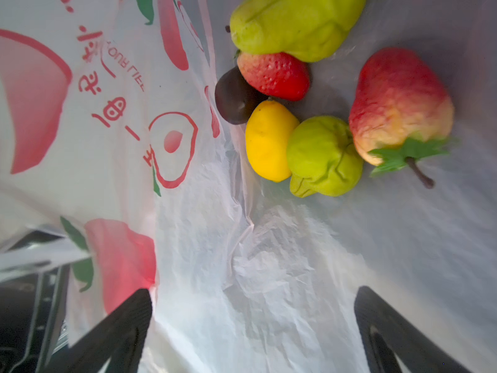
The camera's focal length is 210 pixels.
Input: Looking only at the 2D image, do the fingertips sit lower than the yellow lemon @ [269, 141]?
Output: Yes.
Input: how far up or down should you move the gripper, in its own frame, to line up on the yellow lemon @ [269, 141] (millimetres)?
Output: It's 31 mm up.
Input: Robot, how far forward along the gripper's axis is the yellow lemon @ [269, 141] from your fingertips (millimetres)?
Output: I'd say 126 mm.
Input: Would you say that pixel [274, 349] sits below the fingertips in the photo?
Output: Yes.
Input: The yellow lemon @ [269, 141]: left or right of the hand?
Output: Hmm, right.
